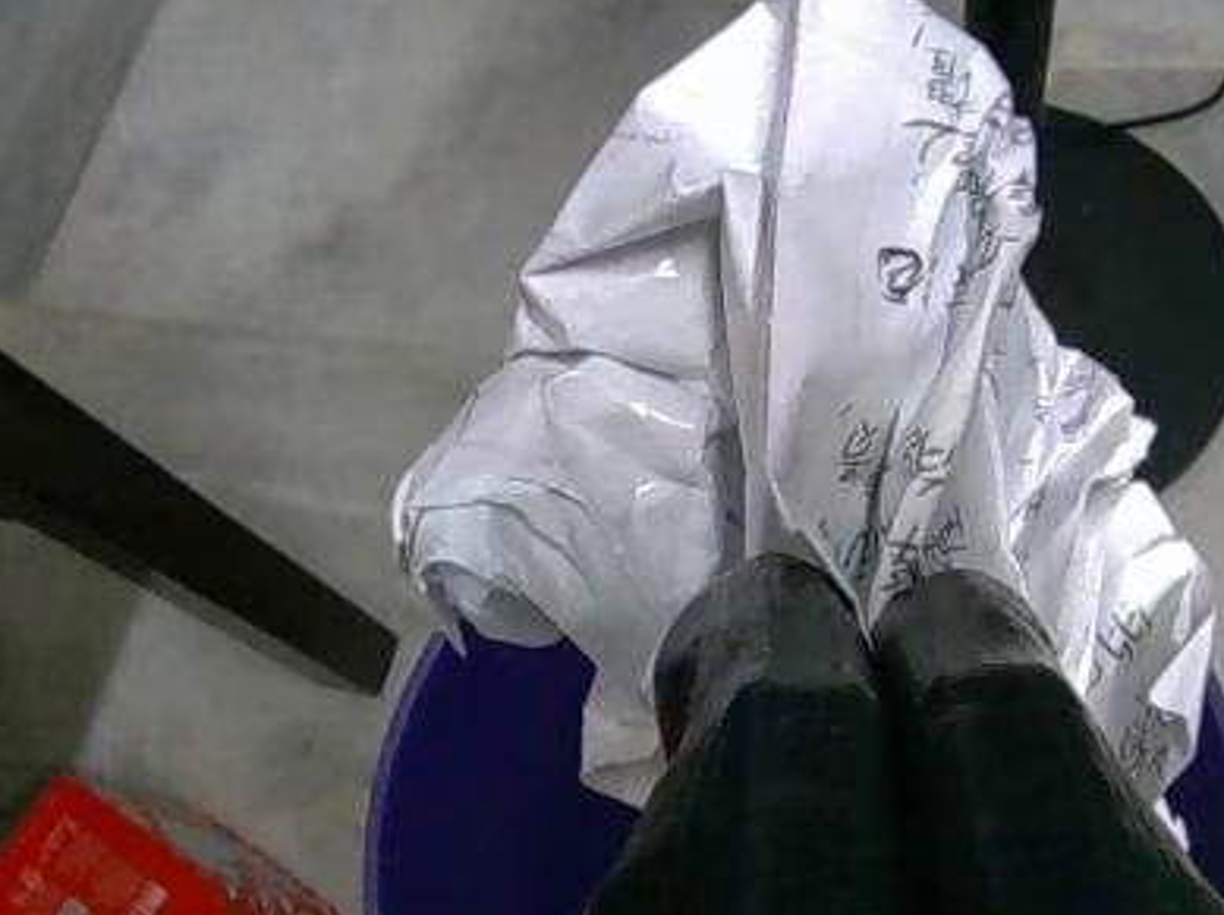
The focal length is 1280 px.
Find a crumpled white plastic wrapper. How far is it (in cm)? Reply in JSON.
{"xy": [807, 419], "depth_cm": 11.7}
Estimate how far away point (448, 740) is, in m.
0.404
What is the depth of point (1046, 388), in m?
0.136
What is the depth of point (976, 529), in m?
0.116
